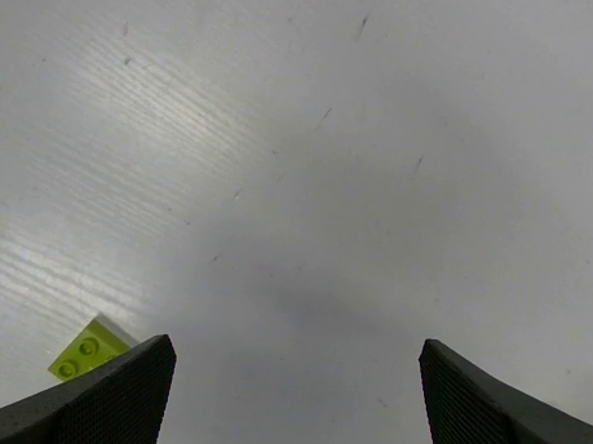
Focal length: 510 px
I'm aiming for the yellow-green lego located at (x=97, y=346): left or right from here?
Left
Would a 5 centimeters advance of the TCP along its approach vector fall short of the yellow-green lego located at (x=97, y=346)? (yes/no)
Yes
